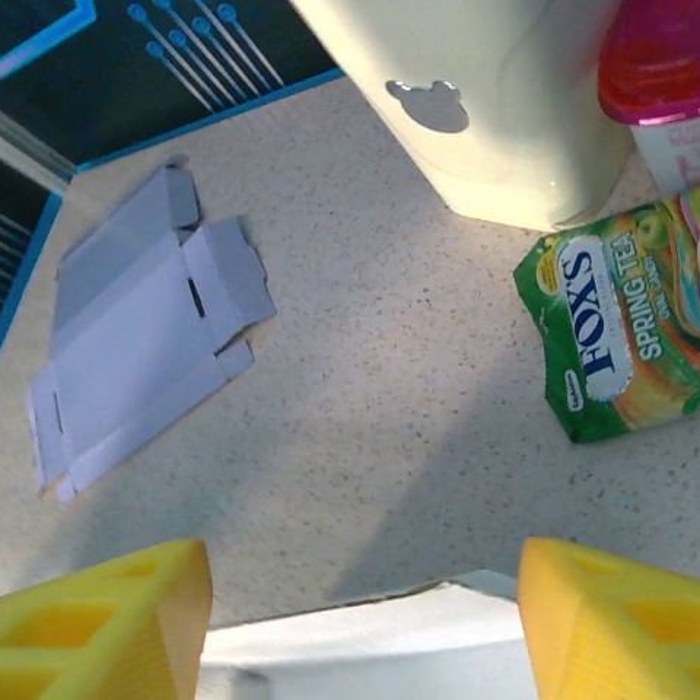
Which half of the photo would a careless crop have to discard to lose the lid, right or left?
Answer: Right
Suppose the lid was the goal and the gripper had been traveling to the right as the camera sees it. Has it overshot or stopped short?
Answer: Stopped short
